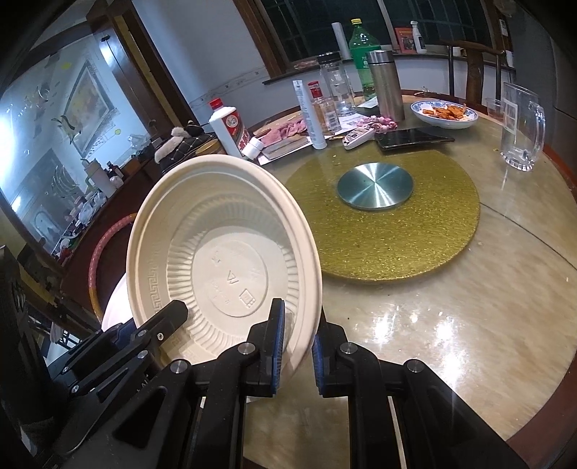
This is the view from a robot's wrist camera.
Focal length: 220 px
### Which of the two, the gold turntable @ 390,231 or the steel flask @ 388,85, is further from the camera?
the steel flask

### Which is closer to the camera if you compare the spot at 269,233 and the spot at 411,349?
the spot at 269,233

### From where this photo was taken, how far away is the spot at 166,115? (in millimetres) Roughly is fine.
1248 mm

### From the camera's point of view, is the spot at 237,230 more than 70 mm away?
yes

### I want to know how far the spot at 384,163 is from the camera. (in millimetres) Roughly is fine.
339 mm

